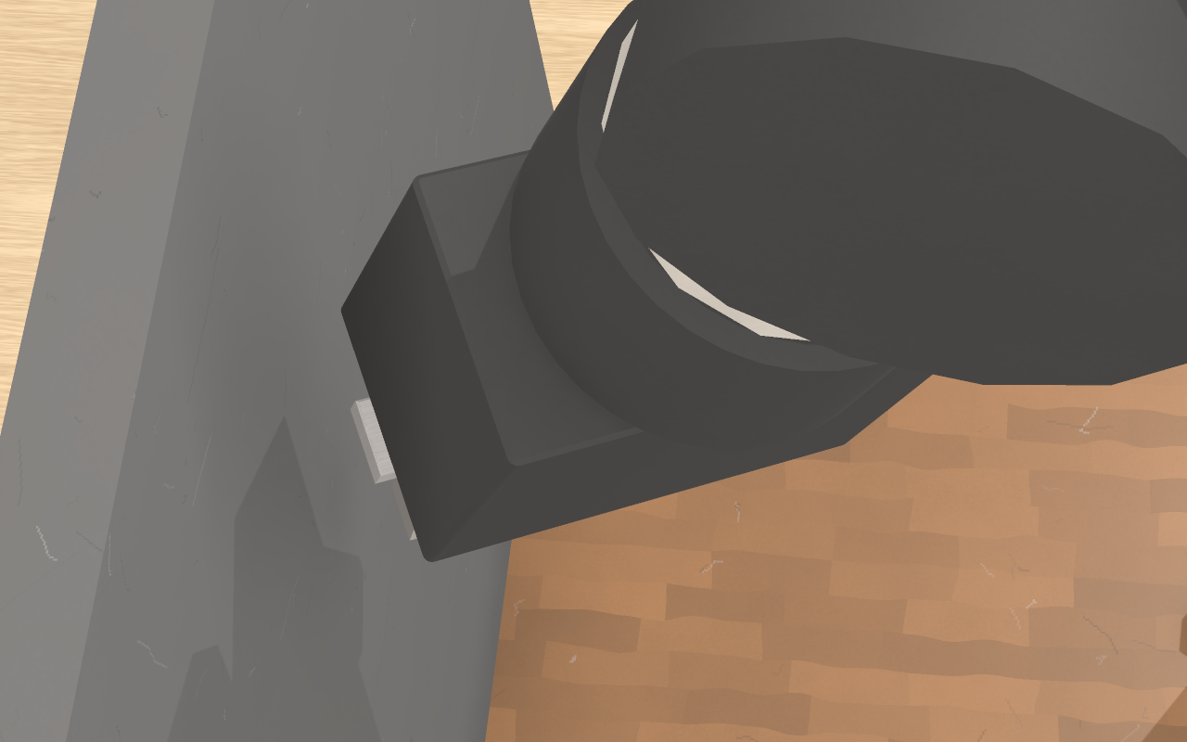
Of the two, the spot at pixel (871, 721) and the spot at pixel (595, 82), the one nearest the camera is the spot at pixel (595, 82).
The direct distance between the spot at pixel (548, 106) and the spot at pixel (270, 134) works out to 313 millimeters.
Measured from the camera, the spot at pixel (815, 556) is 749 millimeters away.
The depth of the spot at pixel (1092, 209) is 295 millimeters.
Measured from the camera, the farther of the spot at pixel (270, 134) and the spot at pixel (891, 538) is the spot at pixel (891, 538).
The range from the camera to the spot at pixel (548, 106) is 781 millimeters.
